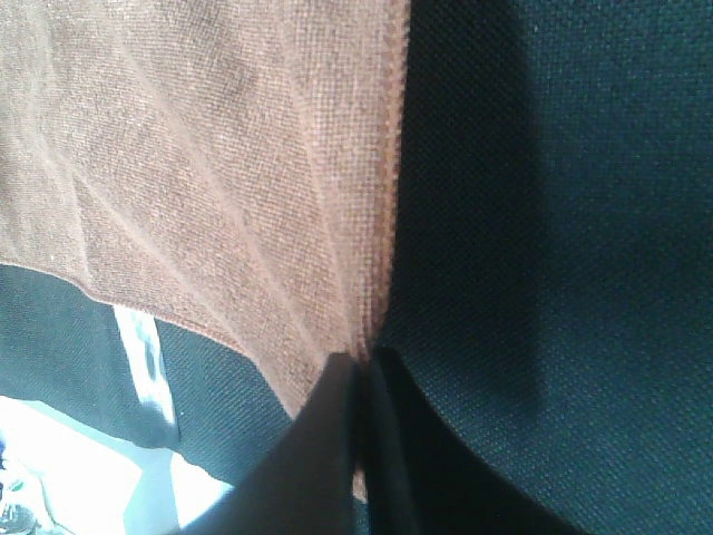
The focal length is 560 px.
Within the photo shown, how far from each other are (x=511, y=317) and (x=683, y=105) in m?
0.067

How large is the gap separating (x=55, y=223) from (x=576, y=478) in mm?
233

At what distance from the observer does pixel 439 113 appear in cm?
15.0

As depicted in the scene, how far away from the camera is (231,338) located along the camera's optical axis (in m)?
0.210

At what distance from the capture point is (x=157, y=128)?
0.656 feet

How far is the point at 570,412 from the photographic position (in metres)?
0.156

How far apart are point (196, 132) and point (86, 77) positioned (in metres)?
0.061

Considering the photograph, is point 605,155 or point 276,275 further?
point 276,275

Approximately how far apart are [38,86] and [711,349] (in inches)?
9.89

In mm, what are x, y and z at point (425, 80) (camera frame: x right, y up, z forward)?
(18, 45, 149)

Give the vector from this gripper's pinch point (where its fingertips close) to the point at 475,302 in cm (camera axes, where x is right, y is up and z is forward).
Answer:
(3.4, 1.6, 4.0)

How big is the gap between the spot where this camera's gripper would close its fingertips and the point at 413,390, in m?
0.025

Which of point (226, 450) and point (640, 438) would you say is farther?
point (226, 450)

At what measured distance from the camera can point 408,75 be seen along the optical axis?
15.1cm

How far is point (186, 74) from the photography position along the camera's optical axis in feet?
0.594

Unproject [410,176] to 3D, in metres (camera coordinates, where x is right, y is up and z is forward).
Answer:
(0.015, 0.021, 0.159)

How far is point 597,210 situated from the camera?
0.452 ft

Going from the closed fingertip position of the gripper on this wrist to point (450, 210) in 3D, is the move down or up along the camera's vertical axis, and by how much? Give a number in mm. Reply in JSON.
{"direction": "up", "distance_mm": 42}

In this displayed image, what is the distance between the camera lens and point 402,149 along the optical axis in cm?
15.8

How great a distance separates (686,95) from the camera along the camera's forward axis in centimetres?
12.2

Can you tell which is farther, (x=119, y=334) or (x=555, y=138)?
(x=119, y=334)

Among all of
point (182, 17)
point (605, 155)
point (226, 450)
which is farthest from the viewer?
point (226, 450)

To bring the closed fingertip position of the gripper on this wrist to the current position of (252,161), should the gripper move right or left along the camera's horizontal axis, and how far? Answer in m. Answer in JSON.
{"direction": "left", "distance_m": 0.033}

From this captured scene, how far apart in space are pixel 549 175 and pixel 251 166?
0.089 metres

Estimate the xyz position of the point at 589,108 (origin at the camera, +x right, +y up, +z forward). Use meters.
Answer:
(0.055, 0.033, 0.132)

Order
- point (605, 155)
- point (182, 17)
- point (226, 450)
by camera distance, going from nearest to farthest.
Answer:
1. point (605, 155)
2. point (182, 17)
3. point (226, 450)

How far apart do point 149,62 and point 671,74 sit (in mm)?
156
